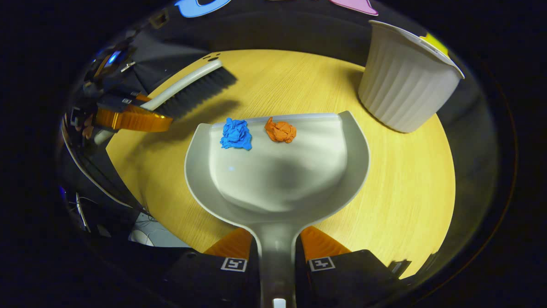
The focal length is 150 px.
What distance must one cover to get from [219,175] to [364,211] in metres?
0.21

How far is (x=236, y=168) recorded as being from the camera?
6.74 inches

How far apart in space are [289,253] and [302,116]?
0.17m

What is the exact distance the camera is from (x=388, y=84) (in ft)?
0.52

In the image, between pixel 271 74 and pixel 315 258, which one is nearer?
pixel 315 258

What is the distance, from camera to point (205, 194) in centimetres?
13.3

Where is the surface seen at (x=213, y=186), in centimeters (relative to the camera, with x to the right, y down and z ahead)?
(-7.0, 4.3, 15.8)

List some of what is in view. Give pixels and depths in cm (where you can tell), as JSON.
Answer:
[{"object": "garbage bin", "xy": [403, 80]}, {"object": "dustpan", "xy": [275, 172], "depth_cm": 16.4}, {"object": "blue scrap", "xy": [236, 134], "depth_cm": 18.0}, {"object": "broom", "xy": [192, 87], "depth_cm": 15.7}]

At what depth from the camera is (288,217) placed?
0.421 ft

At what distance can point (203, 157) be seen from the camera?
16.9cm

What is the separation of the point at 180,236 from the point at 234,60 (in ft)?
1.98

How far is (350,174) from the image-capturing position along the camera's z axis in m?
0.14

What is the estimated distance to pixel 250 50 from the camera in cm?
48.7

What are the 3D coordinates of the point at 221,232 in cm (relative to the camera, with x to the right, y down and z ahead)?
(-7.4, 12.4, 16.9)

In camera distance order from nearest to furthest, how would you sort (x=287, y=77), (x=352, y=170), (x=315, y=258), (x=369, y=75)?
1. (x=315, y=258)
2. (x=352, y=170)
3. (x=369, y=75)
4. (x=287, y=77)

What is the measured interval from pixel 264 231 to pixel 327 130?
0.475 feet

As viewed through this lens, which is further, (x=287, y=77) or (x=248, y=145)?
(x=287, y=77)

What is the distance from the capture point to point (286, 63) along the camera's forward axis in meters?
0.38
